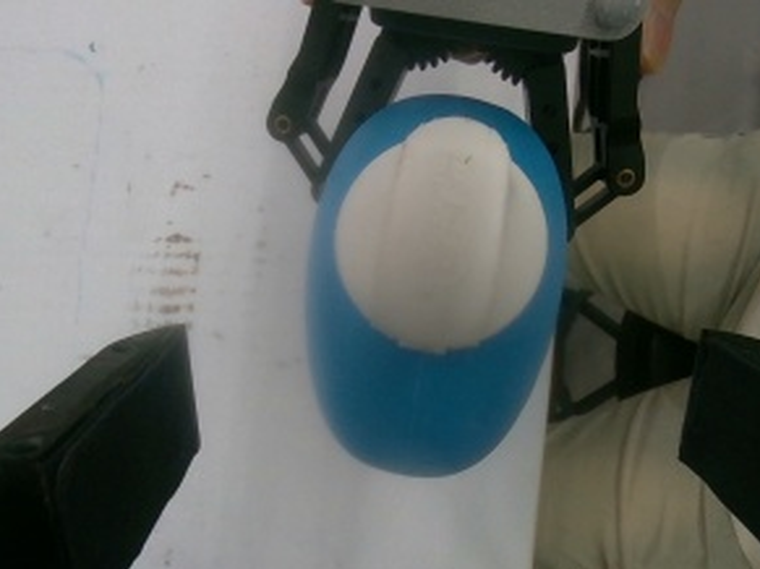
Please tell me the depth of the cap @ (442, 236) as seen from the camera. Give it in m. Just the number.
0.091
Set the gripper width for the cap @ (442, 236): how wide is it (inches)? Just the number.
1.4
